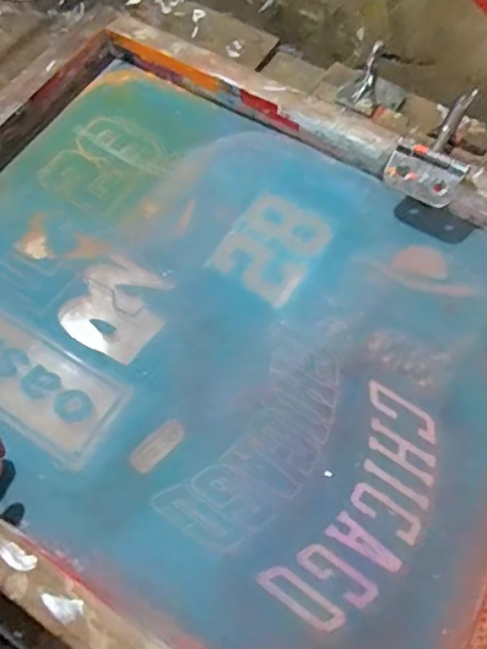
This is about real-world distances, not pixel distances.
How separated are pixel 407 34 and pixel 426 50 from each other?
0.03 meters

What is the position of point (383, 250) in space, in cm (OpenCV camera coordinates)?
(12.0, -6.5, 53.4)

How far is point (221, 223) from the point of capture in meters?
0.54

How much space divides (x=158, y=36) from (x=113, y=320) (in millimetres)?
296

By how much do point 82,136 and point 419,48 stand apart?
35.9 centimetres

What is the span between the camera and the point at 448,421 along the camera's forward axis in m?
0.48

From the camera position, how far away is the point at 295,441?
0.47 m

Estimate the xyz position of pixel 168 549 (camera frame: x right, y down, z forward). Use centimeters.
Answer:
(-5.1, 14.6, 43.2)

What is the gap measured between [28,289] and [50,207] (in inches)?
3.36

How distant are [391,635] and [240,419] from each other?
16.0cm

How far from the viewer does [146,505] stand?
0.44 metres

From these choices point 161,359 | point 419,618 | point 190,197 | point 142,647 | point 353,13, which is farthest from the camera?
point 353,13

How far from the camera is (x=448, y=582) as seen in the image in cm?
43.0

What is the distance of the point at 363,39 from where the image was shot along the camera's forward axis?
2.089 feet

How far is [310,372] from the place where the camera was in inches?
19.15

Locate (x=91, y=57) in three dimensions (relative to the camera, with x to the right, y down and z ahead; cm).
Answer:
(-15.6, -27.3, 59.7)

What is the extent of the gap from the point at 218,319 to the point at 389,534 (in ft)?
0.64

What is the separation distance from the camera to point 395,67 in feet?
2.16

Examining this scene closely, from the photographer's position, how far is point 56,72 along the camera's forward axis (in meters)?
0.57

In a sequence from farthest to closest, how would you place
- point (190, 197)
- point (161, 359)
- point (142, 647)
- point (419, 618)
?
point (190, 197)
point (161, 359)
point (419, 618)
point (142, 647)

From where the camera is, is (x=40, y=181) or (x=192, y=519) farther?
(x=40, y=181)

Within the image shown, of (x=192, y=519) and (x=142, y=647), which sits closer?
(x=142, y=647)
